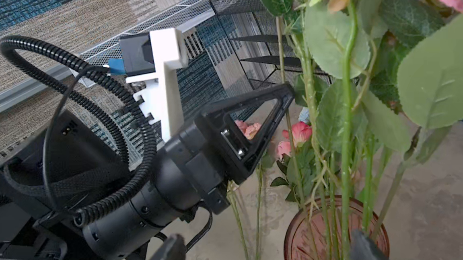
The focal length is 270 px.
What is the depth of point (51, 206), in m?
0.22
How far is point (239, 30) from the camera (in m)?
0.93
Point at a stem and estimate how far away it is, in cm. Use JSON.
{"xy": [351, 5], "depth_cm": 15.9}
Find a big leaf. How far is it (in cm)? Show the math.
Location: (445, 71)
Edge pixels: (427, 38), (462, 118)
Size in pixels = sqrt((462 - 427)^2 + (118 - 38)^2) = 87 px
True size: about 4.9 cm
Depth = focal length * true size / size in pixels = 270 * 4.9 / 87 = 15.2 cm
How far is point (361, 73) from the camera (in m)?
0.18
